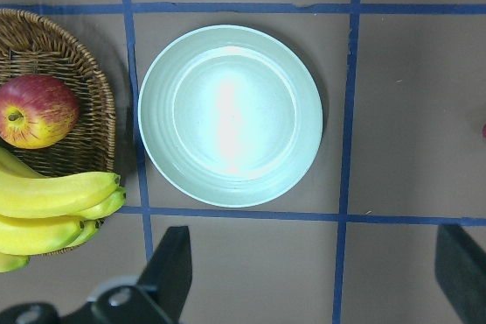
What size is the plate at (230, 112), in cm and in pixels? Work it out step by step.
Real span ≈ 19.7 cm
Edges: (138, 116), (322, 116)
Span in the image = 322 - 138 = 184 px
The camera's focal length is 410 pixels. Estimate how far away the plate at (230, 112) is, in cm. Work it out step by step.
Depth = focal length × real span / span in the image = 410 × 19.7 / 184 = 43.9 cm
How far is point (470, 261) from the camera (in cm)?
11.7
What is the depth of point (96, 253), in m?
0.523
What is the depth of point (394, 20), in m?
0.419
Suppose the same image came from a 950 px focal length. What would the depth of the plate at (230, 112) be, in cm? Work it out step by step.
Depth = focal length × real span / span in the image = 950 × 19.7 / 184 = 101.7 cm
